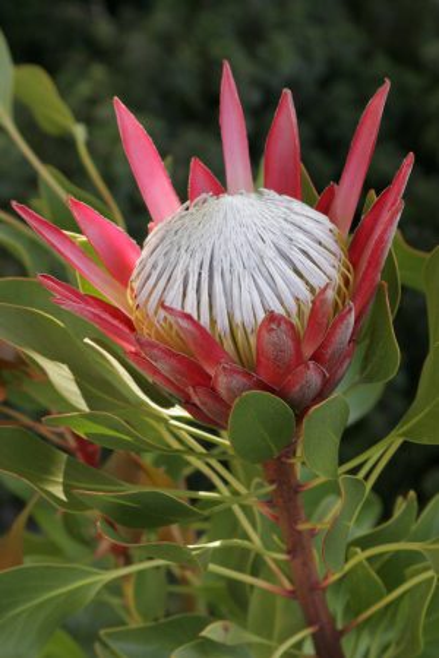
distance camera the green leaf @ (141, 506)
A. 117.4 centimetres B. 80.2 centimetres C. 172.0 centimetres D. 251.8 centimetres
B. 80.2 centimetres
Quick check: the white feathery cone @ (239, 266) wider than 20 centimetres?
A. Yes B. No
B. No
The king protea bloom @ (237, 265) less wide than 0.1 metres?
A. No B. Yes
A. No
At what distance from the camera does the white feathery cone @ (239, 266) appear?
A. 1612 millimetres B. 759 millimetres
B. 759 millimetres
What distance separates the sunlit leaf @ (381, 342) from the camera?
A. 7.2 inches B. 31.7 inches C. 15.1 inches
B. 31.7 inches
